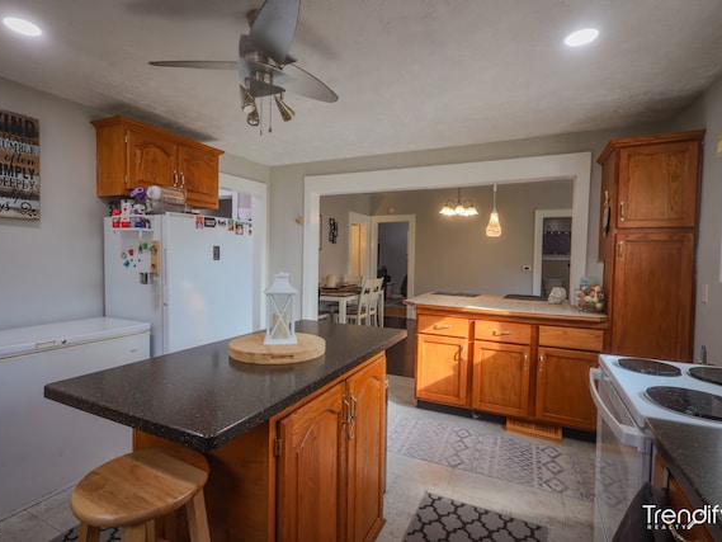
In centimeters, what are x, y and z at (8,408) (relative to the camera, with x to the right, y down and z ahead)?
(-169, 65, 175)

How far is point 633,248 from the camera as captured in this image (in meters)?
2.47

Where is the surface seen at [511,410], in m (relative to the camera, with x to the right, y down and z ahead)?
(1.10, 1.02, 2.83)

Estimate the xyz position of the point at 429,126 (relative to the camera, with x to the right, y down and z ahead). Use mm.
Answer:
(521, -1109, 2933)

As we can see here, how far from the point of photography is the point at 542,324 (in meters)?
2.73

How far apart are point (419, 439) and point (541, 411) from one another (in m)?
0.89

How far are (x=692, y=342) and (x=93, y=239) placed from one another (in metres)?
3.91

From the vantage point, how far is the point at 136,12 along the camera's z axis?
5.06 ft

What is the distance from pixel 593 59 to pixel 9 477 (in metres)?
3.54

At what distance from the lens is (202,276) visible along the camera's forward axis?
263cm

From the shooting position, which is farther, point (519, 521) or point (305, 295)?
point (305, 295)

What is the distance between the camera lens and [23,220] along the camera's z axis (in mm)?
2221

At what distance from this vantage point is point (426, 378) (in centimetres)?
307

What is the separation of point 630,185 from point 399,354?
310 centimetres

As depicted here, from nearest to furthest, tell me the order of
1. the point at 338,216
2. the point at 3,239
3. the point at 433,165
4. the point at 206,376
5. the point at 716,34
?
the point at 206,376, the point at 716,34, the point at 3,239, the point at 433,165, the point at 338,216

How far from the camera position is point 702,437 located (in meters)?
0.94

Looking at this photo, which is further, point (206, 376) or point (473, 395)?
point (473, 395)

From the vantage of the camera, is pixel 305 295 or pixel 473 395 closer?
pixel 473 395

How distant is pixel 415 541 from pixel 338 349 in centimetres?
99

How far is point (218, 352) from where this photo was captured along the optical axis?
1.51m

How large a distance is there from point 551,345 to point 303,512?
7.13ft

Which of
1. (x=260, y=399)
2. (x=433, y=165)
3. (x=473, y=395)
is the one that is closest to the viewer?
(x=260, y=399)

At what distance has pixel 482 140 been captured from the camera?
10.7 ft
